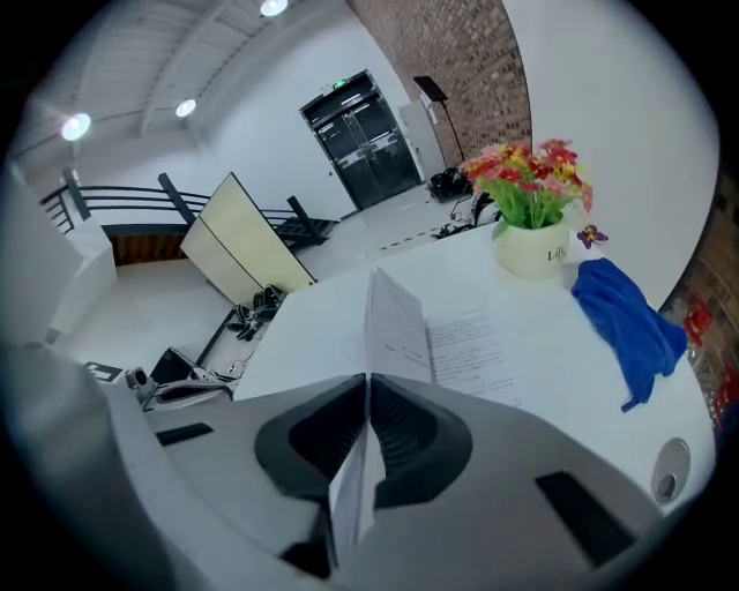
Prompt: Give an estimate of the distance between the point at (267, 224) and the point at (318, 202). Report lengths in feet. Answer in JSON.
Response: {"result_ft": 10.8}

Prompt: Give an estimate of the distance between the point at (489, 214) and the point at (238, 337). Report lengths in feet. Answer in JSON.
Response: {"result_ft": 11.1}

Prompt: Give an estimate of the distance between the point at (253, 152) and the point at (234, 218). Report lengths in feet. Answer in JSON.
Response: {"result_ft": 12.4}

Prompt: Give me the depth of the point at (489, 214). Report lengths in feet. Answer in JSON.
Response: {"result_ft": 3.8}

